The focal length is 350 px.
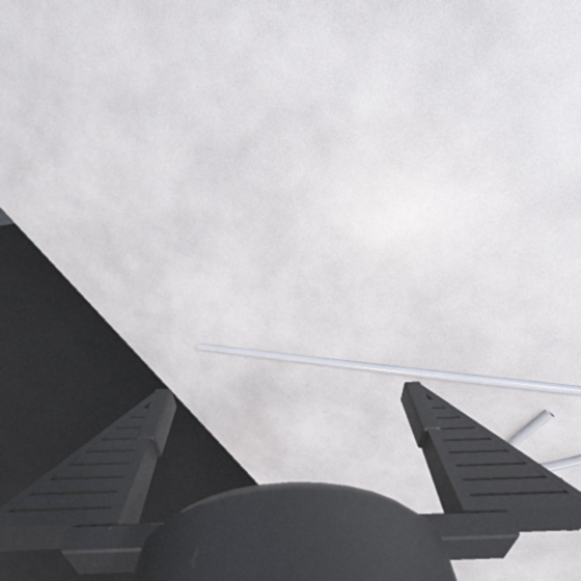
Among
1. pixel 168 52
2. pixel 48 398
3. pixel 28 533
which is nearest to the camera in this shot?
pixel 28 533

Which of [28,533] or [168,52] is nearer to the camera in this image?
[28,533]

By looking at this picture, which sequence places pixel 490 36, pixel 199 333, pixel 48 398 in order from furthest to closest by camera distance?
1. pixel 48 398
2. pixel 199 333
3. pixel 490 36

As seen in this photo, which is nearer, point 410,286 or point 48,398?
point 410,286

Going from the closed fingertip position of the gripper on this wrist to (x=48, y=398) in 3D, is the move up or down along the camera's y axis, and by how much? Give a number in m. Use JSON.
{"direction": "down", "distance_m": 0.128}

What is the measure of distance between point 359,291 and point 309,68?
0.130 m

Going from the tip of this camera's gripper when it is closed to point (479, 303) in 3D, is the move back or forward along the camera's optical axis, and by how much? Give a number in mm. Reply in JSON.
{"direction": "forward", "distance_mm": 81}

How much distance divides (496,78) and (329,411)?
0.748 ft

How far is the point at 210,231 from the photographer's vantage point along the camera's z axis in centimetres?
23.8

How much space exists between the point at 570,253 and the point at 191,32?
24.3 cm

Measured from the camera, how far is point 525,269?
0.196 m

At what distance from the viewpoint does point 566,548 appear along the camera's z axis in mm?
253

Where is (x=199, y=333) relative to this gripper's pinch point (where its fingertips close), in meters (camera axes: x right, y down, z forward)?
(-0.070, -0.005, 0.142)

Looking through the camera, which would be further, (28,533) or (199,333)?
(199,333)

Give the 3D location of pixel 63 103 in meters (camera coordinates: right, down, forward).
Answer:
(-0.151, -0.125, 0.232)

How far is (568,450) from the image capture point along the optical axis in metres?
0.227

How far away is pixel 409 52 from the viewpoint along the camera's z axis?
17.6 cm

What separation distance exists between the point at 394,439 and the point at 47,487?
0.737ft

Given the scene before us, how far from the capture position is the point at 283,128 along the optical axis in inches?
7.99

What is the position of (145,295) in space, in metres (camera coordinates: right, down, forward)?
(-0.112, 0.004, 0.270)

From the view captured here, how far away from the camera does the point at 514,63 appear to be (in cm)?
16.7

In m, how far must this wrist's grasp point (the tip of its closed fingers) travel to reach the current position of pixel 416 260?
0.125

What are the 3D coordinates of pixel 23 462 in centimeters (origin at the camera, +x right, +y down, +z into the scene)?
(-35.9, 23.1, 46.8)

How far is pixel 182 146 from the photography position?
0.222m

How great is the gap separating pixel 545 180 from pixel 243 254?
176mm

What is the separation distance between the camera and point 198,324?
267 millimetres

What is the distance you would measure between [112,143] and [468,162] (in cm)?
22.1
